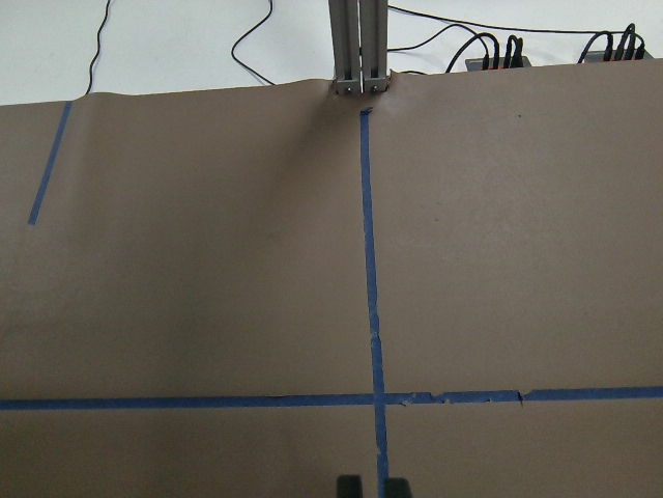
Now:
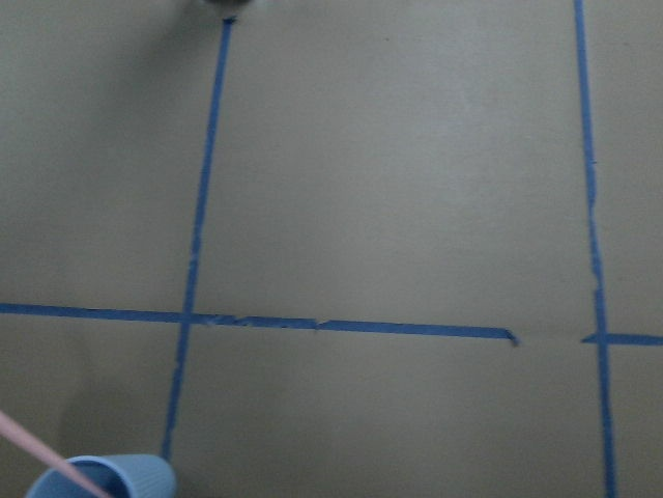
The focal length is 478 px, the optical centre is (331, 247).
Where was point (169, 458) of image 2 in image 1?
out of view
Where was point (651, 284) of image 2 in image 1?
out of view
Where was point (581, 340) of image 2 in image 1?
out of view
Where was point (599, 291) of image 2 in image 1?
out of view
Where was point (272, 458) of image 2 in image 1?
out of view
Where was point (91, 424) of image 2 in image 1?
out of view
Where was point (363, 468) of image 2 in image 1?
out of view
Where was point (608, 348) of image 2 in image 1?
out of view
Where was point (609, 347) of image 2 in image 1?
out of view
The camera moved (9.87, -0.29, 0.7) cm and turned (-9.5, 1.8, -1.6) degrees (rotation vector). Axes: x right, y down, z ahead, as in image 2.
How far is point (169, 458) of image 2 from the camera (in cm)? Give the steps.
Match in image 1: out of view, so can't triangulate
Depth ≈ 42.9 cm
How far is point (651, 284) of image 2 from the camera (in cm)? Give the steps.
Match in image 1: out of view, so can't triangulate
Depth ≈ 44.2 cm
